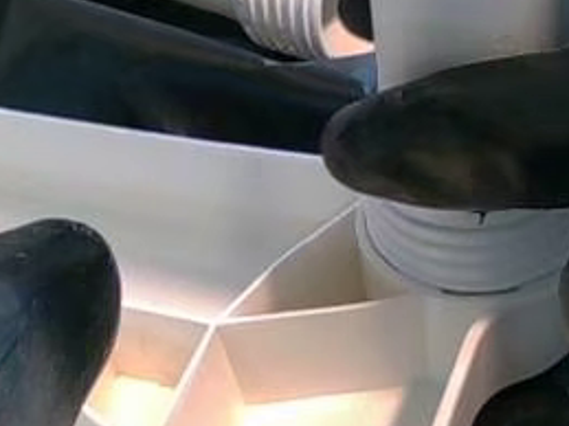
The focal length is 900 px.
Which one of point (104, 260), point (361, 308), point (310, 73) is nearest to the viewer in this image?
point (104, 260)

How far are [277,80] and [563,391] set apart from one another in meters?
0.118

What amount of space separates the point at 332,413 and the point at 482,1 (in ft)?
0.298

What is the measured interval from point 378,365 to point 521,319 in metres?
0.031

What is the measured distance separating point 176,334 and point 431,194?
0.221ft

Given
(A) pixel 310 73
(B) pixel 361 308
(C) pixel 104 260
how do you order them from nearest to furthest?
(C) pixel 104 260, (B) pixel 361 308, (A) pixel 310 73

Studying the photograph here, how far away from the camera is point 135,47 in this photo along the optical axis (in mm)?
281

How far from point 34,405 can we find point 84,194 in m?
0.170

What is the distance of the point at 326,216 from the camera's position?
0.704 feet

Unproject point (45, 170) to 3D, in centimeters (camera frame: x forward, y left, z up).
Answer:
(24.6, 6.7, 1.2)

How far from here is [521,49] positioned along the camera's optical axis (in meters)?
0.155

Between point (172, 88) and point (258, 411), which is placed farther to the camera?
point (172, 88)

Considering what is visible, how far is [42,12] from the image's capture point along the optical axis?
30.2cm

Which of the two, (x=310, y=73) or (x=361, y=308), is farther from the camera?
(x=310, y=73)

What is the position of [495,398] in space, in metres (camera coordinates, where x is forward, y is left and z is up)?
(0.199, -0.047, -0.041)

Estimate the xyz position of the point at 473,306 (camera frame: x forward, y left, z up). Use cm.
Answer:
(18.0, -3.8, -1.9)

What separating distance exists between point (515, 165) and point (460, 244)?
0.106 feet

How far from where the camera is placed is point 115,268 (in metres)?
0.103

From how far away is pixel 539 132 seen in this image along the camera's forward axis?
5.65 inches

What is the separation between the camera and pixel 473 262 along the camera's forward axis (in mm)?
176

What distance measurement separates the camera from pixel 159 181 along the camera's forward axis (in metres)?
0.230

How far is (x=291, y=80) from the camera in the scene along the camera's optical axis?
0.256 metres
